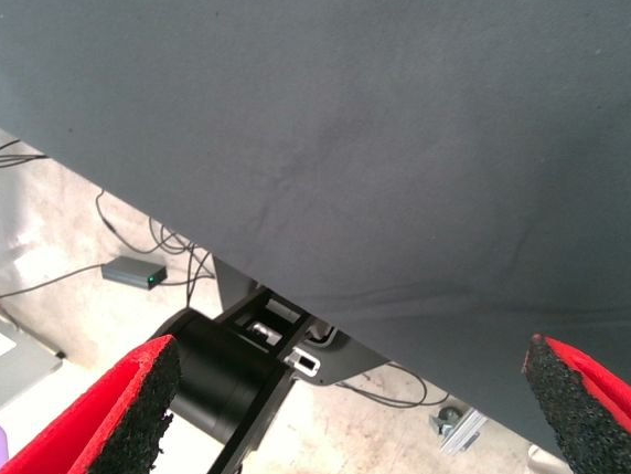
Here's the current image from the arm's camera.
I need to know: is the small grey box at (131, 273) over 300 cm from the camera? no
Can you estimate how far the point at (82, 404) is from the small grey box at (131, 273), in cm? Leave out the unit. 150.1
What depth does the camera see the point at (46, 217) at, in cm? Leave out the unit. 162.7
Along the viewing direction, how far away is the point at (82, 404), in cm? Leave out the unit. 7.2
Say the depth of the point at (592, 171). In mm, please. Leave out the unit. 167
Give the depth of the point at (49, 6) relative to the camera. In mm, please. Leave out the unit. 230
